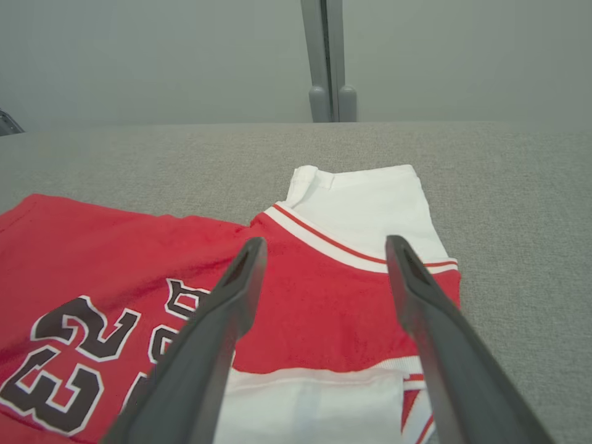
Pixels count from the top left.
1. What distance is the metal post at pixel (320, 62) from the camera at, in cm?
approx. 67.0 cm
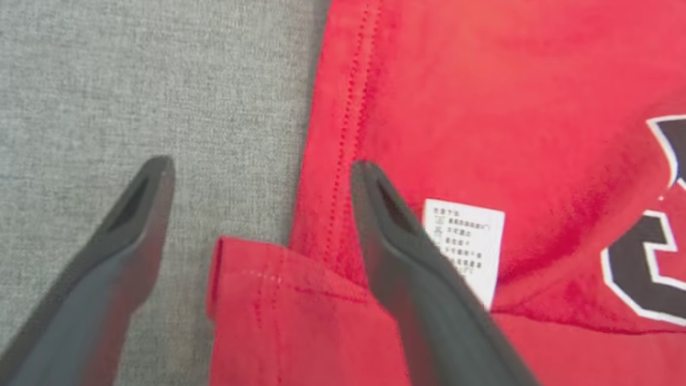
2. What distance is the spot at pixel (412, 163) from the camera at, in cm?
approx. 16.1 cm
